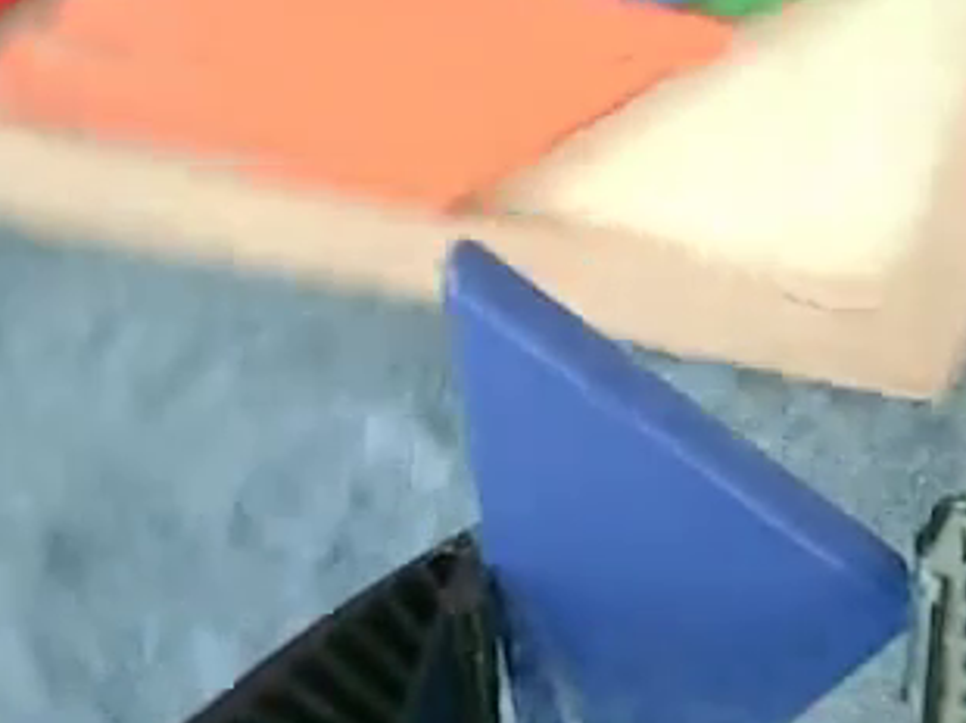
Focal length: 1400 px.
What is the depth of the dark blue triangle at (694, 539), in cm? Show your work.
True size: about 2.9 cm
Endpoints: (496, 576), (842, 512)
Size in pixels = sqrt((842 - 496)^2 + (576 - 512)^2) = 352 px
Depth = focal length * true size / size in pixels = 1400 * 2.9 / 352 = 11.5 cm
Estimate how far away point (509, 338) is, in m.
0.107
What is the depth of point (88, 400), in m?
0.162
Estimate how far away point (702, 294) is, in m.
0.146
